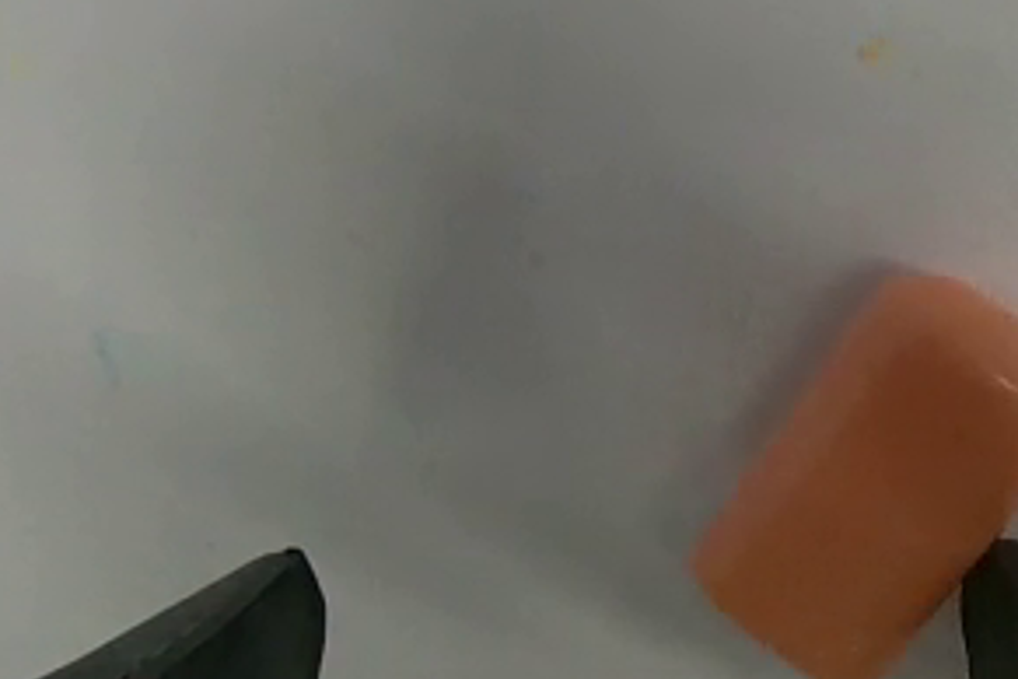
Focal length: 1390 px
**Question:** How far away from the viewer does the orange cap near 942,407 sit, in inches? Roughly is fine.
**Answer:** Roughly 6 in.

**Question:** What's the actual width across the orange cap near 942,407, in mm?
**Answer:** Roughly 25 mm.

